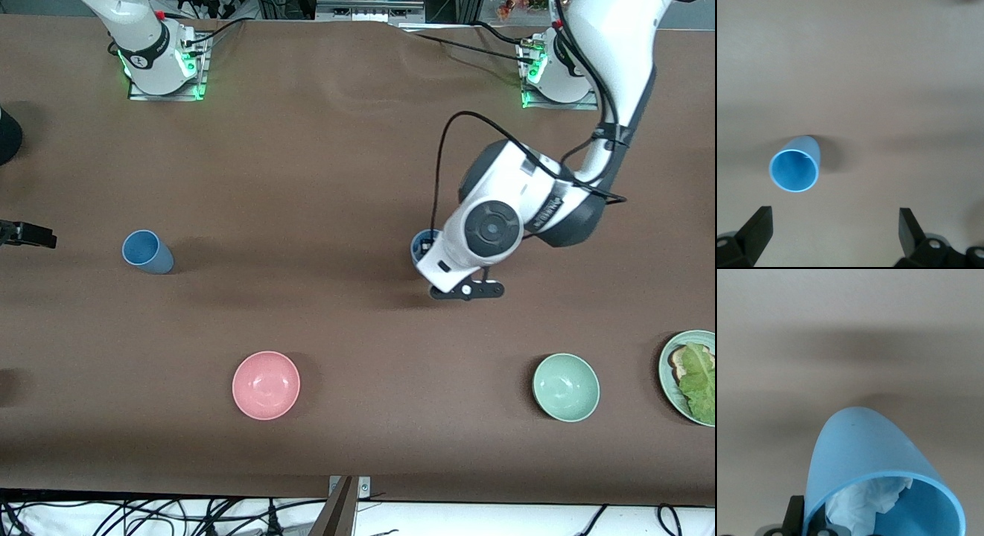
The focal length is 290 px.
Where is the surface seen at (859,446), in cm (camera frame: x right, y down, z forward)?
(0.4, 2.4, 15.6)

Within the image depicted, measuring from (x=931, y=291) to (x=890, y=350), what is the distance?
6.3cm

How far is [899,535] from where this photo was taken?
0.180m

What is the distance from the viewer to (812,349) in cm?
27.7

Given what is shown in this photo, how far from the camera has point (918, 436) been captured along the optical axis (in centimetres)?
32.1

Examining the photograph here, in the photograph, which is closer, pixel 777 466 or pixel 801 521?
pixel 801 521

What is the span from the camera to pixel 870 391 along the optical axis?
0.297 meters

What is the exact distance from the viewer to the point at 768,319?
0.263 metres

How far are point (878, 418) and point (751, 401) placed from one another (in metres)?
0.141

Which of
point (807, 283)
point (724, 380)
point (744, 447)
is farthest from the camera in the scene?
point (744, 447)

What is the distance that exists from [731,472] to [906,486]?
0.221 m

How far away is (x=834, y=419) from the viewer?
0.758ft

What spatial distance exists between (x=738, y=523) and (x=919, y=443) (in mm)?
249

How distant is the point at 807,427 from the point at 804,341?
0.093 m

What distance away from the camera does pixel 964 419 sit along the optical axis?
1.036ft

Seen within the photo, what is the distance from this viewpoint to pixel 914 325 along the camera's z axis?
0.900 ft

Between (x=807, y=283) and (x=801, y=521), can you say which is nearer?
(x=801, y=521)

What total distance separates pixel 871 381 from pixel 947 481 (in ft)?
0.508

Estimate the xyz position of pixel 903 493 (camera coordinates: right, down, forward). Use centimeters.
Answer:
(3.6, 6.3, 20.1)

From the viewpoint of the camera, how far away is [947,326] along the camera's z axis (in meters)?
0.277

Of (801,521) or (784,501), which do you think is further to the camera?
(784,501)

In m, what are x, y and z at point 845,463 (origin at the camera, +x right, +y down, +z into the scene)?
(-0.003, 0.030, 0.141)

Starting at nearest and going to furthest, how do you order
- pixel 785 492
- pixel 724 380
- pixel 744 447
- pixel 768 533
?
1. pixel 768 533
2. pixel 724 380
3. pixel 744 447
4. pixel 785 492
